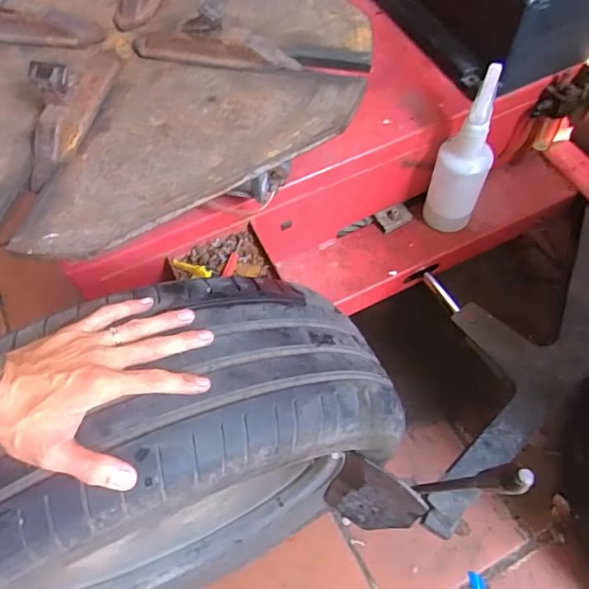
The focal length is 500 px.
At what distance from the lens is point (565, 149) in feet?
3.349

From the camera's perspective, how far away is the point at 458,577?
3.119 feet

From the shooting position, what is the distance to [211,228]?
2.499ft

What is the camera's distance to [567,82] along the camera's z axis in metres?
0.867

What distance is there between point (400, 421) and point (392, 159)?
42.5 cm

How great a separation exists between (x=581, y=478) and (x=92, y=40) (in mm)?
1055

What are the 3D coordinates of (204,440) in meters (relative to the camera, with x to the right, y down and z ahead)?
(-0.078, 0.127, 0.437)

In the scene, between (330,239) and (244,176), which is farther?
(330,239)

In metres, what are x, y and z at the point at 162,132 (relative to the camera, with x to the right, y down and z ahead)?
(-0.156, -0.191, 0.595)

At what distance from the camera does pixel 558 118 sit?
0.934 metres

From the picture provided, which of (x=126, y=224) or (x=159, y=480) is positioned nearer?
(x=159, y=480)

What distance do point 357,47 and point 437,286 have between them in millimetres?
480

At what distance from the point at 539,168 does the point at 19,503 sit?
1.031 meters

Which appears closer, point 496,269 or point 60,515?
point 60,515

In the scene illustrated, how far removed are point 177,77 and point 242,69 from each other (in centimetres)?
8.3

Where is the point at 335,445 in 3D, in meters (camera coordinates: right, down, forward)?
(0.043, 0.159, 0.530)

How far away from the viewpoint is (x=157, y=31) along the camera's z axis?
25.26 inches

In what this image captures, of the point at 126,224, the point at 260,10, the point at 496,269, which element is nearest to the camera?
the point at 126,224

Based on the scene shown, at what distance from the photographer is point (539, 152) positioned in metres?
1.010

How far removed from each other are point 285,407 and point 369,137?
1.630ft

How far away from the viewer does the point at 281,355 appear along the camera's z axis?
524 mm

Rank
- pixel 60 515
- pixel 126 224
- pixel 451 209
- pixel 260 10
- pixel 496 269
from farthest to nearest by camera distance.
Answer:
pixel 496 269
pixel 451 209
pixel 260 10
pixel 126 224
pixel 60 515

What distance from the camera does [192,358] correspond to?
47.4cm
